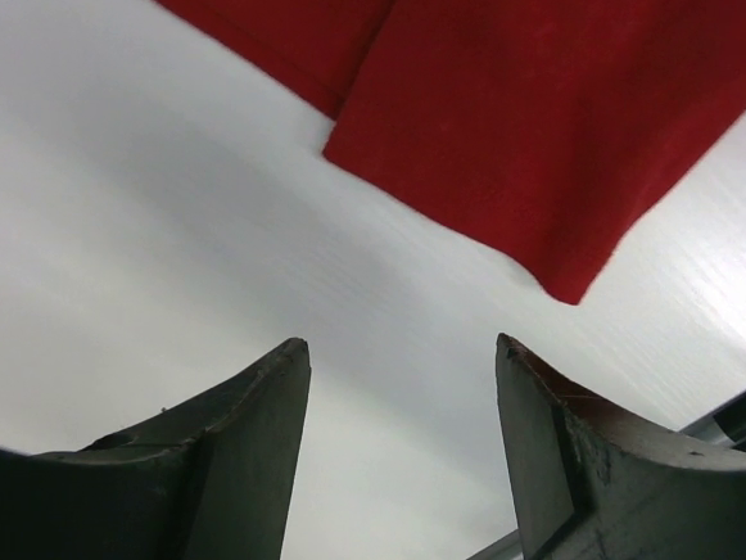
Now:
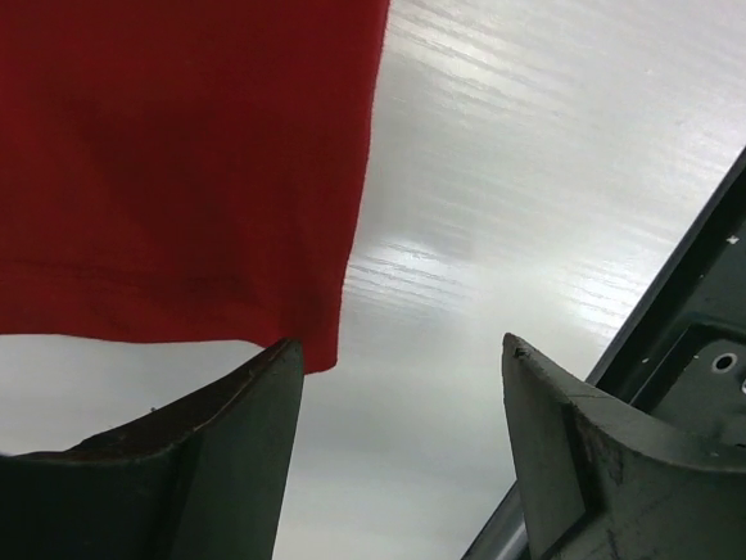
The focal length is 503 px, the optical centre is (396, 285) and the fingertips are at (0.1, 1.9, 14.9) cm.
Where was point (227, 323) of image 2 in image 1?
[516, 241]
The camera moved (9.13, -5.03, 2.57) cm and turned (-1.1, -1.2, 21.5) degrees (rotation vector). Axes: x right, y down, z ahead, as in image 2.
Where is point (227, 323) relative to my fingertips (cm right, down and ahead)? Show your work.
In image 1: (516, 241)
Lens distortion: small
With the camera's turn undone = (516, 241) rotated by (1.1, 1.2, -21.5) degrees = (501, 188)
Disparity in x = 501 - 227 = 274 px
Pixels from centre = 501 - 396 = 105 px
Depth = (focal length * move right - pixels from centre * move ahead) / disparity = (503 * 9.13 - 105 * 2.57) / 274 = (4592.39 - 269.85) / 274 = 4322.54 / 274 = 15.8 cm
Right of the camera = (x - centre x) * depth / focal length = (227 - 396) * 15.8 / 503 = -5.3 cm
Down from the camera = (y - centre y) * depth / focal length = (323 - 285) * 15.8 / 503 = 1.2 cm
Offset = (right, down, depth) - fingertips = (-5.3, 1.2, 15.8) - (0.1, 1.9, 14.9) = (-5.4, -0.7, 0.9) cm
Between the fingers? no
